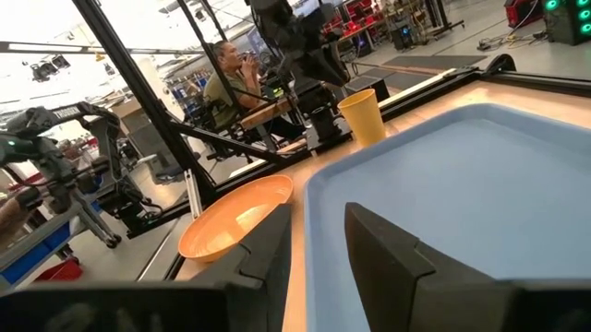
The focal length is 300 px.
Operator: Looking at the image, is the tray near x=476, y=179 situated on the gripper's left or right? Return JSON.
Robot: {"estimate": "right"}
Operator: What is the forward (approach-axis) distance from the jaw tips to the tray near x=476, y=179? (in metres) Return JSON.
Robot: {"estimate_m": 0.261}
